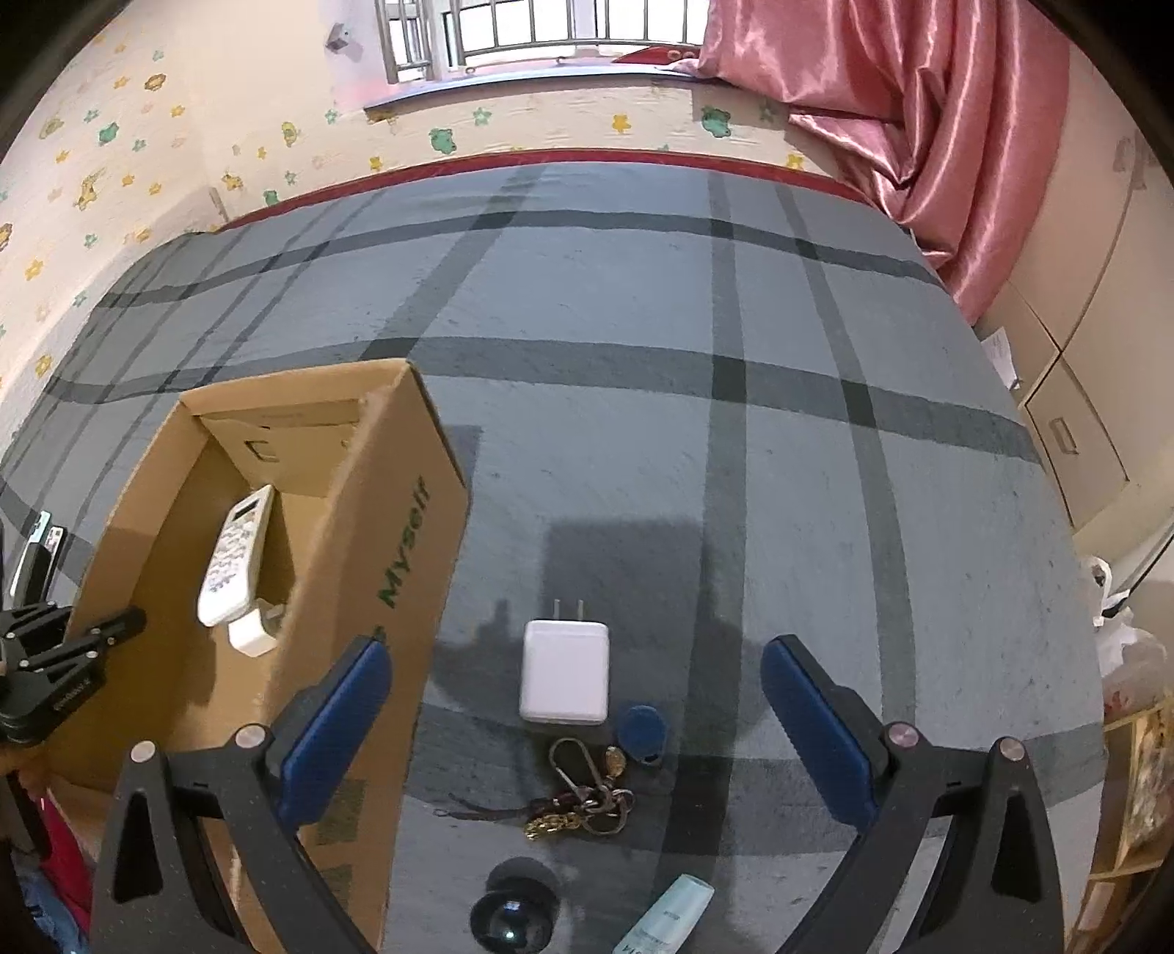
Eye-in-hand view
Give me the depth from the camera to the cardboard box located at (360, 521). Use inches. 6.4 in
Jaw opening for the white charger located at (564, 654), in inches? 1.7 in
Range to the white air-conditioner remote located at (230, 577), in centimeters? 21.3 cm
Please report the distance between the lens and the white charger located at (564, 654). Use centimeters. 21.4 cm
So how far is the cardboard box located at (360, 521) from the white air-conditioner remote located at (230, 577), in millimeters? 141 mm
